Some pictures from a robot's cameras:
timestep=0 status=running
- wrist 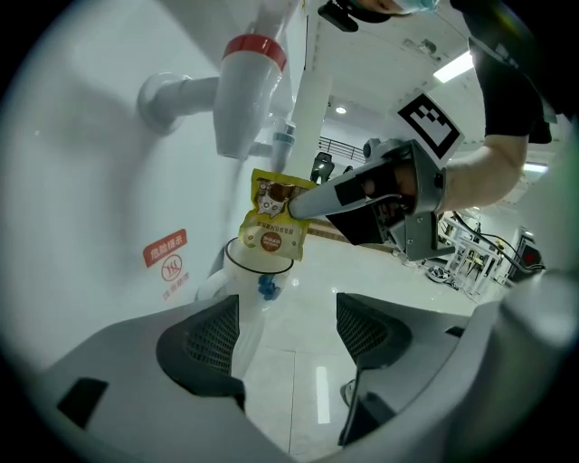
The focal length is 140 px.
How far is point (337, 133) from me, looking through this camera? About 5.95 meters.
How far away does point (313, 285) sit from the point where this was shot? 0.98 meters, roughly.
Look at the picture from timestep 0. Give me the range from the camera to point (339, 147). Roughly 6.42 meters from the viewpoint.
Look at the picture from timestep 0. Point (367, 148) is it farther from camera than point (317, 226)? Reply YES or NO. NO
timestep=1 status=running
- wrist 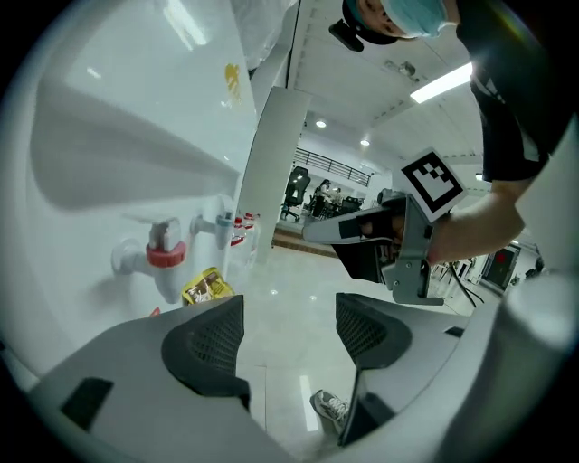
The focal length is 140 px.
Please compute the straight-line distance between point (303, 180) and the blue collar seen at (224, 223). 3.12 meters or so.
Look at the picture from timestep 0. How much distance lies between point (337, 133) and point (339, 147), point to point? I get 0.77 meters.
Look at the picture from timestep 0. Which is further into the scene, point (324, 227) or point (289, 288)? point (324, 227)
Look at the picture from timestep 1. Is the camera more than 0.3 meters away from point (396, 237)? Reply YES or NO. NO
